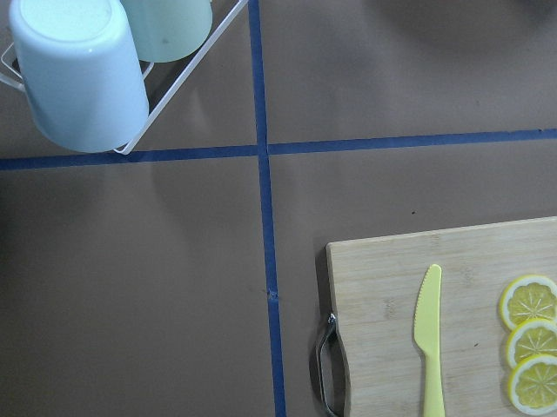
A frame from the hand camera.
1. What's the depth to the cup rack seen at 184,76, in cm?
36.4
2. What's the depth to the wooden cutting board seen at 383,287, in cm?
36.4
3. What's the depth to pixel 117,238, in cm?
36.3
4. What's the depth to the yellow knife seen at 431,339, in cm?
36.5
